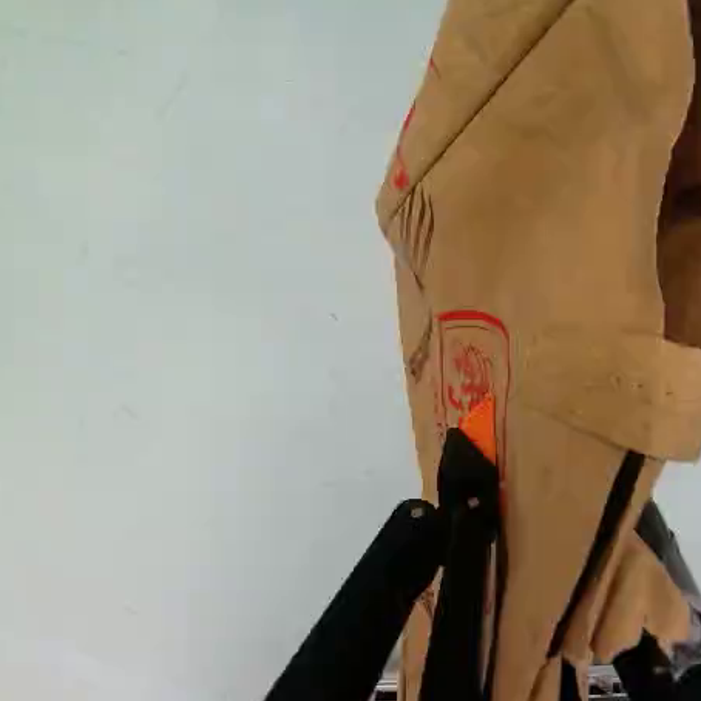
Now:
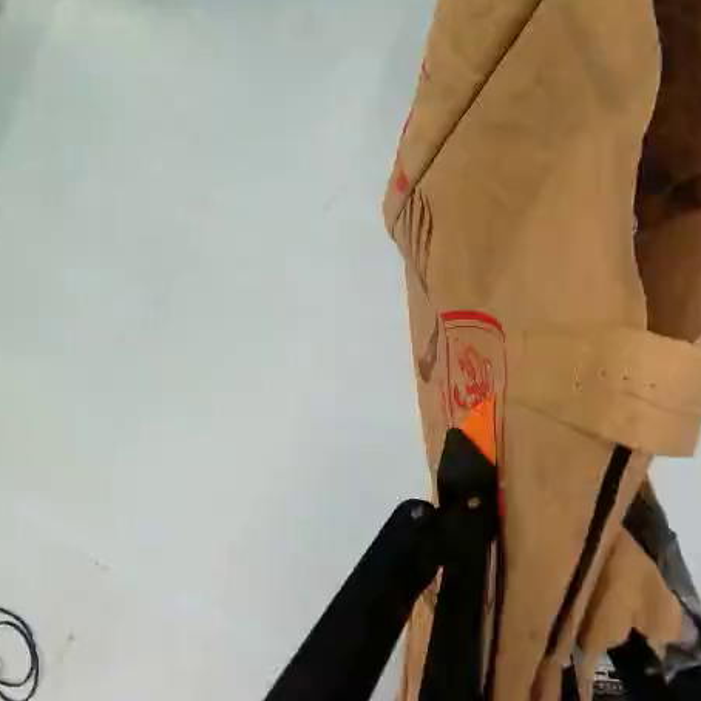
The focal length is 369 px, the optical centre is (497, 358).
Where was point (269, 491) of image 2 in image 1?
[129, 513]
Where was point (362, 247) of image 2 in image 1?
[220, 168]
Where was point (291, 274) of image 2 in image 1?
[120, 211]
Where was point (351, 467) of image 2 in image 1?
[238, 472]
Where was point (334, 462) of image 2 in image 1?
[213, 468]
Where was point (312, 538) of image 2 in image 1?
[197, 567]
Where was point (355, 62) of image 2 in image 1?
out of view
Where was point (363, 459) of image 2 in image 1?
[254, 460]
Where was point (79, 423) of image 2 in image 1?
out of view
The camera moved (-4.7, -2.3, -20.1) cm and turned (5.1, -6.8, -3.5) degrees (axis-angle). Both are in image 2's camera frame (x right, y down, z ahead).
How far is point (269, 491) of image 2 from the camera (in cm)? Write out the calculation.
In image 1: (129, 513)
Lens distortion: too large to triangulate
Estimated depth ≈ 91.4 cm
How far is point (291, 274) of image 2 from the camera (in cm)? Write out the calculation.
In image 1: (120, 211)
Lens distortion: too large to triangulate
Estimated depth ≈ 93.1 cm
